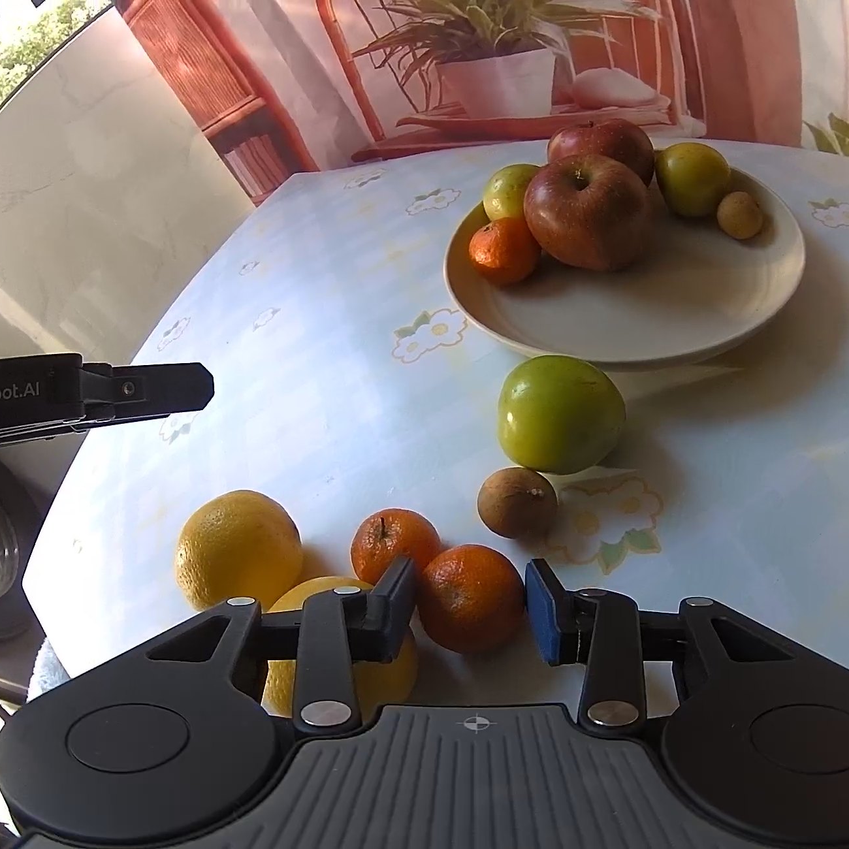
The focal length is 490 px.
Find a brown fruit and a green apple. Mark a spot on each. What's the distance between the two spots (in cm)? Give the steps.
Brown fruit: at (518, 501), depth ~ 17.2 cm
Green apple: at (557, 415), depth ~ 16.8 cm
Difference in the image plane ~ 3.3 cm
Depth difference = 17.2 - 16.8 = 0.4 cm
Straight-line distance = sqrt(difference in the image plane**2 + depth difference**2) = sqrt(3.3**2 + 0.4**2) = 3.3 cm
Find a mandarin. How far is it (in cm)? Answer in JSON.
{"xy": [471, 597], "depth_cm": 13.3}
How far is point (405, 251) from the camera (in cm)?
33.0
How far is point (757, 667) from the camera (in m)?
0.06
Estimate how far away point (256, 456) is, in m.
0.27
